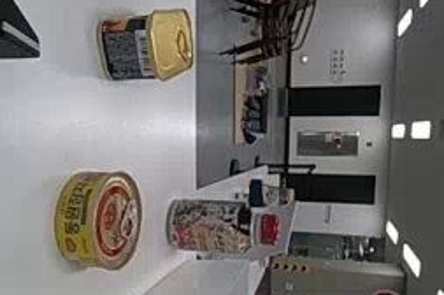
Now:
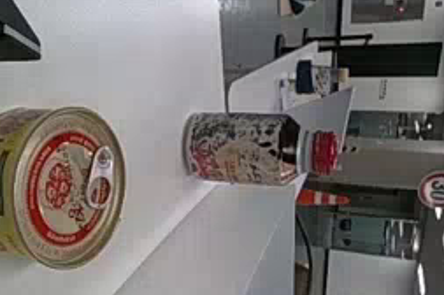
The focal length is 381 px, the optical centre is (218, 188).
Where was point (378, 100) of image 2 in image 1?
[324, 224]
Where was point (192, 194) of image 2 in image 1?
[172, 258]
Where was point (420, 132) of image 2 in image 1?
[364, 255]
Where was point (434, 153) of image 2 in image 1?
[377, 274]
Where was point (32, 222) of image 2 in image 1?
[97, 233]
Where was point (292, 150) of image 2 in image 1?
[247, 226]
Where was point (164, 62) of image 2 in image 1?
[160, 160]
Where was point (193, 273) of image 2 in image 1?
out of view
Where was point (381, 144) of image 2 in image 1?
[329, 265]
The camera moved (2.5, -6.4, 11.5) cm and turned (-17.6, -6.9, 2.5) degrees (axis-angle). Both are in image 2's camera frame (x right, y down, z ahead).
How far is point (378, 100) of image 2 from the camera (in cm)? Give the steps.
In image 1: (324, 224)
Lens distortion: small
Without the rotation = (324, 224) rotated by (17.6, 6.9, -2.5) degrees = (377, 98)
Disparity in y = 98 − 100 = -2 px, too small to triangulate
Depth ≈ 962.3 cm
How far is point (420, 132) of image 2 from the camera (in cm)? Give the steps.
In image 1: (364, 255)
Lens distortion: small
Without the rotation = (364, 255) rotated by (17.6, 6.9, -2.5) degrees = (419, 129)
Disparity in y = 129 − 132 = -3 px, too small to triangulate
Depth ≈ 954.0 cm
